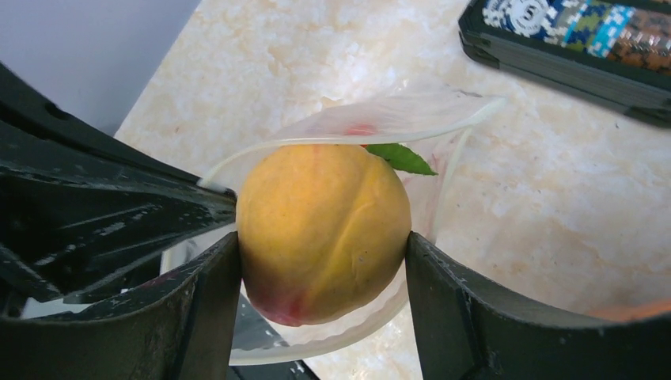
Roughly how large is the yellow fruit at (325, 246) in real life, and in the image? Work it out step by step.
Real span ≈ 6.7 cm
Endpoints: (316, 145), (333, 320)
Apparent span = sqrt((333 - 316)^2 + (320 - 145)^2) = 176 px
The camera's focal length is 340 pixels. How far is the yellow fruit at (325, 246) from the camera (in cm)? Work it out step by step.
Distance = focal length * real span / apparent span = 340 * 6.7 / 176 = 12.9 cm
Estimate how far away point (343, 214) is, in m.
0.121
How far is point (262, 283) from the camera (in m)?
0.124
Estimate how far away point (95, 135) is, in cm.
13.4
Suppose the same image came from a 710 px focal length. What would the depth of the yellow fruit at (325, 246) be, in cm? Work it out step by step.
Distance = focal length * real span / apparent span = 710 * 6.7 / 176 = 27.0 cm
